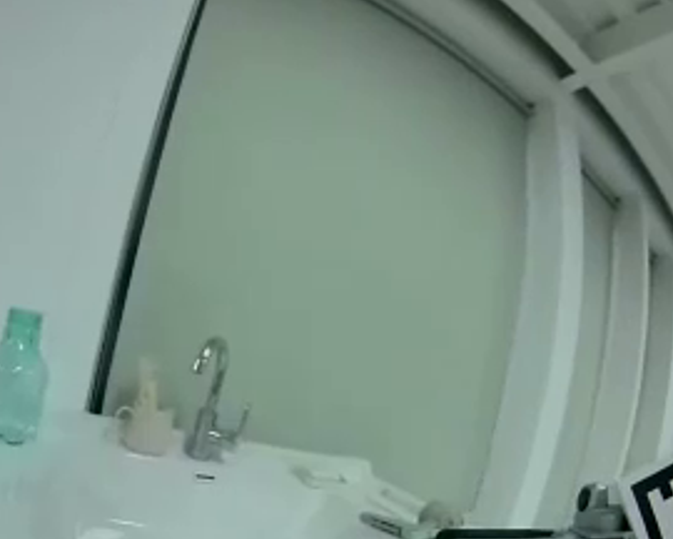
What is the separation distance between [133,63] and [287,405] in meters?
0.965

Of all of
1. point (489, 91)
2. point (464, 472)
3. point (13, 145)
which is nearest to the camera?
point (13, 145)

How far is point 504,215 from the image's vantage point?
5.685 ft

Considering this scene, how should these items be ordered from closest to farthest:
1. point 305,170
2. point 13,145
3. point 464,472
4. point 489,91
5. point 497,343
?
point 13,145 → point 305,170 → point 464,472 → point 497,343 → point 489,91

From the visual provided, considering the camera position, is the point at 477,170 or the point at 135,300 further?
the point at 477,170

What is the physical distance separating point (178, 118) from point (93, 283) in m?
0.543

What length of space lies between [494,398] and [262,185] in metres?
1.209

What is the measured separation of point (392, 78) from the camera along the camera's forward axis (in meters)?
1.491

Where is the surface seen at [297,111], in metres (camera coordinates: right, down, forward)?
(-0.097, -0.490, 1.205)

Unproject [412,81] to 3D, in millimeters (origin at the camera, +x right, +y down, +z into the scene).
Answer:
(319, -731, 1556)

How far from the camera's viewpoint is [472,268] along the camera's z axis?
1.536 metres

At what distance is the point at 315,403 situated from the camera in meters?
1.042

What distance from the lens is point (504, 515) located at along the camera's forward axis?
4.492ft

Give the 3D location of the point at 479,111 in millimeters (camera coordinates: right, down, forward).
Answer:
(651, -707, 1785)

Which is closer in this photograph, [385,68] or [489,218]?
[385,68]

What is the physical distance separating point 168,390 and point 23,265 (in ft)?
1.470

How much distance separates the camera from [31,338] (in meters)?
0.492

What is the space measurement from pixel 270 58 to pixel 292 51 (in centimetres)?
10.0

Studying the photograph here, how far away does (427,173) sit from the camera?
1476 millimetres

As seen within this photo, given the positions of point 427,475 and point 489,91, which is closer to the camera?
point 427,475

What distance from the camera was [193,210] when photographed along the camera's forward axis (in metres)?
0.947

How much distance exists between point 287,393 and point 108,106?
0.852 meters

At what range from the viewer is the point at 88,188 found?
70.6 centimetres
